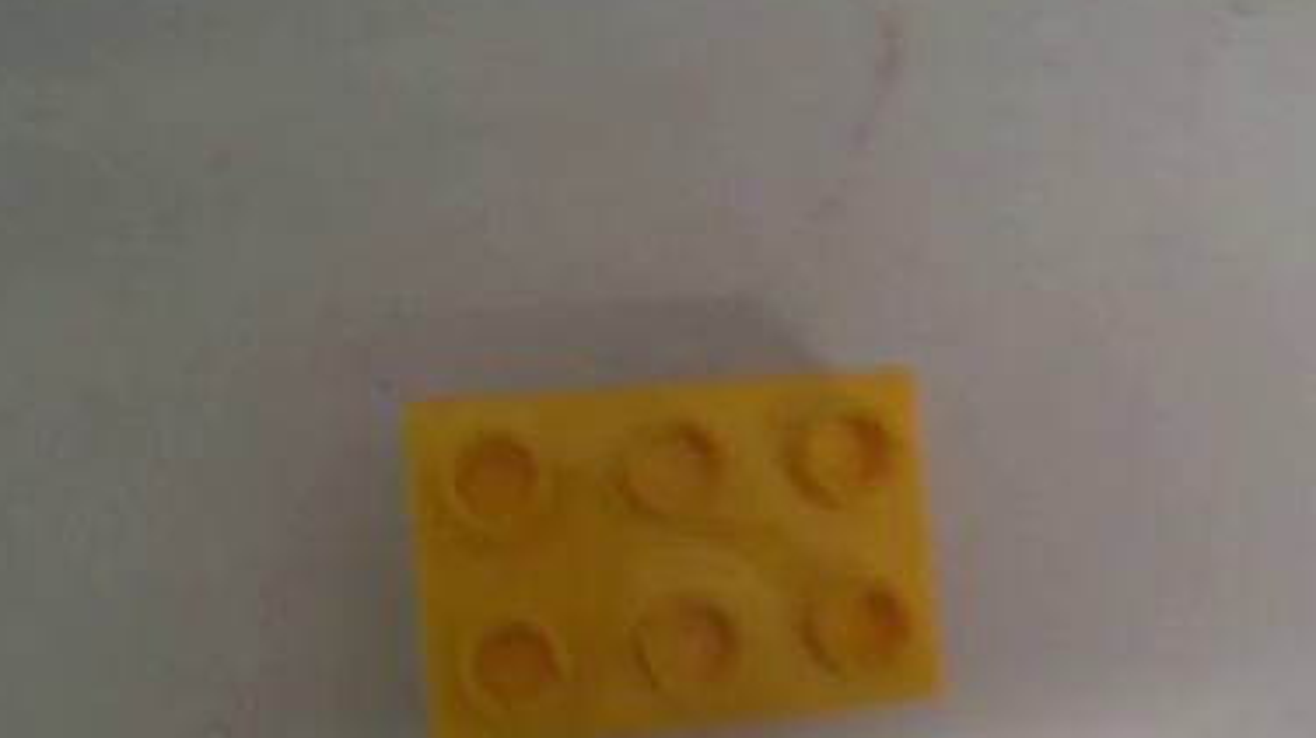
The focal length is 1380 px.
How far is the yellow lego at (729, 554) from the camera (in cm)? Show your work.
Real span ~ 4.7 cm
Edges: (416, 582), (929, 537)
Span in pixels = sqrt((929 - 416)**2 + (582 - 537)**2) = 515 px
Distance = focal length * real span / span in pixels = 1380 * 4.7 / 515 = 12.6 cm
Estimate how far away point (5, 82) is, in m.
0.131
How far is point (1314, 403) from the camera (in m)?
0.162
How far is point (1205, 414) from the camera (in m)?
0.159
